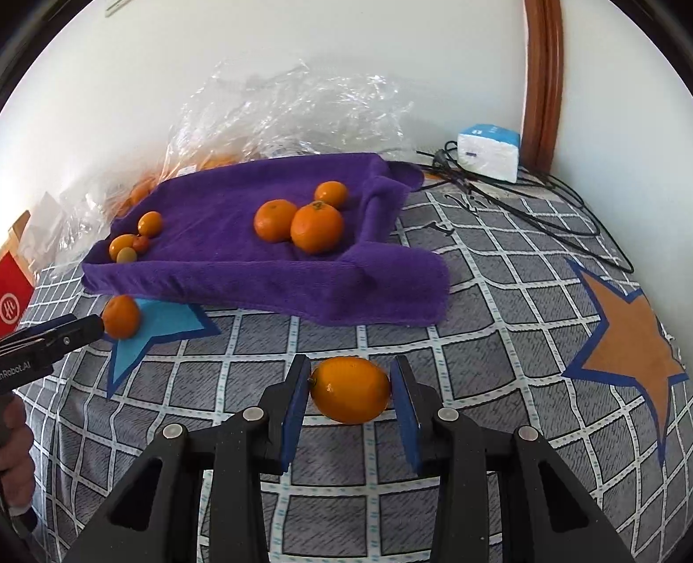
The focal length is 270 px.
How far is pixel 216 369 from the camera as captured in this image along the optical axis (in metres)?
0.150

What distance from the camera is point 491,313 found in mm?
147

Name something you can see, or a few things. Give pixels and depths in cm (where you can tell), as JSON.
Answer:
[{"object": "red box", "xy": [9, 298]}, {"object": "smooth orange fruit", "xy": [351, 389], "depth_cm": 10.4}, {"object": "loose tangerine", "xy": [121, 317], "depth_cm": 16.1}, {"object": "purple towel", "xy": [239, 258]}]

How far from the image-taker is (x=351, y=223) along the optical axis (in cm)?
24.0

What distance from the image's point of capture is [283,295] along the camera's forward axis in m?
0.168

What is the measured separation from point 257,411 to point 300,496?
6.2 centimetres

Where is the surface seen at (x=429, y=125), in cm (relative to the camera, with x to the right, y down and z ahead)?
(14.8, -28.4, 41.9)

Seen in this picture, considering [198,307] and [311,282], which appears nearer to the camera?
[311,282]

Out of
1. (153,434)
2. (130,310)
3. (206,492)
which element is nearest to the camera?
(206,492)

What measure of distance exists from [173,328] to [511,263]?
27.1cm

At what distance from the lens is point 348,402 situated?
103mm

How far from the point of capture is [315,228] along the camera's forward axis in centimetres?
19.7

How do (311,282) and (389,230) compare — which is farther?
(389,230)

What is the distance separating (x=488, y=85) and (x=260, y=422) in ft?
1.875

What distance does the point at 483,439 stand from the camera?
65 mm

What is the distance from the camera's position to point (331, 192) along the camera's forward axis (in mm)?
244

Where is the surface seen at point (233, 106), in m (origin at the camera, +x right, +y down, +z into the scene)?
(-0.187, -0.292, 0.356)

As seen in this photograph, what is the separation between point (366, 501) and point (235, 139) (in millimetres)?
485
